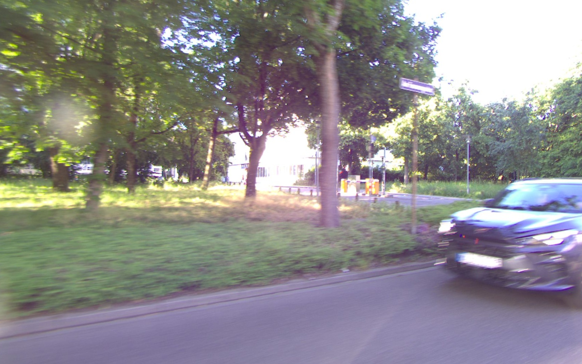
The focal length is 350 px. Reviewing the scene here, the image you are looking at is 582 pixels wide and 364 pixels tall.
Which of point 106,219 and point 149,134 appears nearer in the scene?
point 106,219

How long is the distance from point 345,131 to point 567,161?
18.7 metres

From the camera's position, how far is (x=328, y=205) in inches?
284

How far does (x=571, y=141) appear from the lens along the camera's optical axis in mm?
27919

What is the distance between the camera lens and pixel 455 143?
35197 mm

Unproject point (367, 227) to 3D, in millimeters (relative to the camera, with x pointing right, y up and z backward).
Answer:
(1501, -856, -6867)

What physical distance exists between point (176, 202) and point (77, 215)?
148 inches

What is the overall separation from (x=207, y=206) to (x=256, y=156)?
371cm

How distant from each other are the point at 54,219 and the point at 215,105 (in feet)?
16.5

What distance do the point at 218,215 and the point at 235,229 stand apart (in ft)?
15.1

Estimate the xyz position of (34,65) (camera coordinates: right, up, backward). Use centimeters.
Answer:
(-556, 244, -783)

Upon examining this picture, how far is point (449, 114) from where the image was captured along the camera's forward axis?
37.1m

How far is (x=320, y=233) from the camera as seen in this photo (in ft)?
21.4

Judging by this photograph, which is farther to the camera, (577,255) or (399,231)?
(399,231)

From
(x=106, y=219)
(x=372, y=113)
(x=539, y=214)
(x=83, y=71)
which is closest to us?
(x=539, y=214)

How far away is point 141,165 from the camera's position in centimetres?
3956

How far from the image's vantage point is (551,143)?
30.0m

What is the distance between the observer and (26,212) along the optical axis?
10.5 meters

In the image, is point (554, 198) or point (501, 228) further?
point (554, 198)

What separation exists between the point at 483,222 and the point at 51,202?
12.5m

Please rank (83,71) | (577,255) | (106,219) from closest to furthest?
(577,255), (83,71), (106,219)

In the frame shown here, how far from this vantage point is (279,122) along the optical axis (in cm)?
1495

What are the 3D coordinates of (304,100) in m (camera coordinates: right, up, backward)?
(0.63, 3.56, -15.98)
